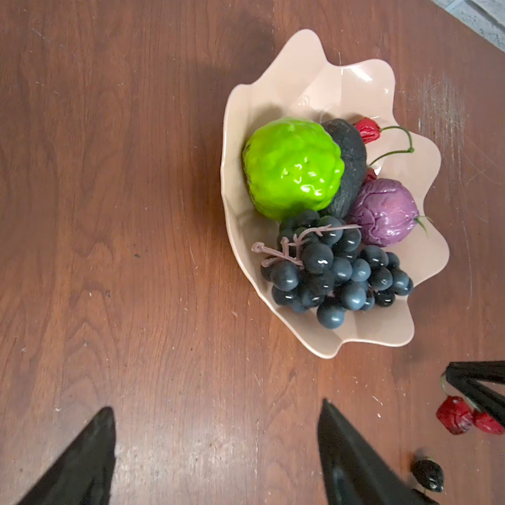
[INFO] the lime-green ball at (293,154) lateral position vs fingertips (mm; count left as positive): -58
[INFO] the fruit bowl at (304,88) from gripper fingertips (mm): 286
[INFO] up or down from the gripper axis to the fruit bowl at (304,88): up
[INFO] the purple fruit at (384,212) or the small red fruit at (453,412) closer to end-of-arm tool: purple fruit
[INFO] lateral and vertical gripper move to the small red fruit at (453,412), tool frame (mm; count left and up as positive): -231, -179
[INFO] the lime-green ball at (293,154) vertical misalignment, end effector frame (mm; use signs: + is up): 44
